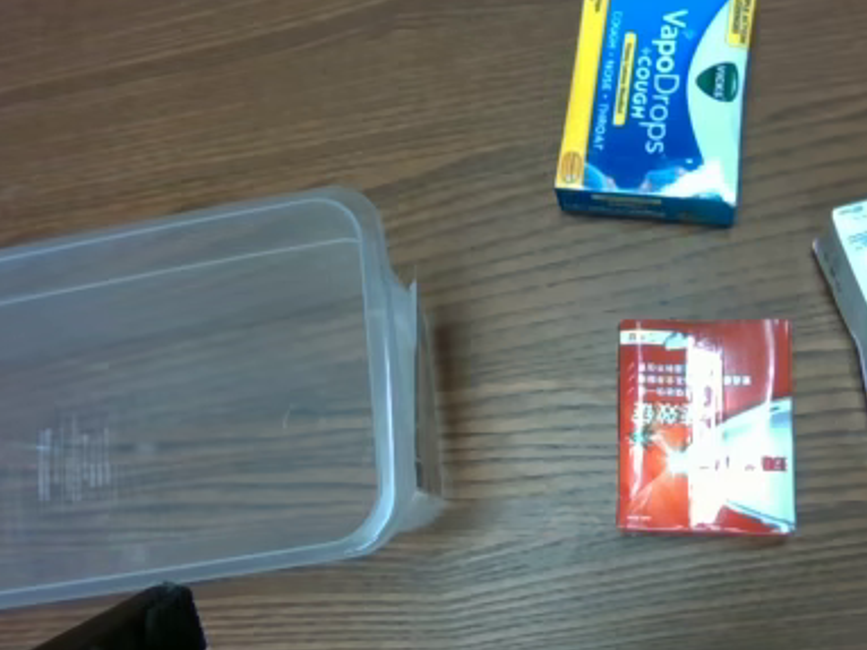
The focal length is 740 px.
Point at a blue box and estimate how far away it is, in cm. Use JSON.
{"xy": [657, 98], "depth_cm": 33.1}
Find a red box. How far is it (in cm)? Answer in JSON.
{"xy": [702, 424], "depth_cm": 29.7}
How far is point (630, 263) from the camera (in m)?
0.349
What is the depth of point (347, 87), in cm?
39.4
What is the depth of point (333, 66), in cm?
39.8
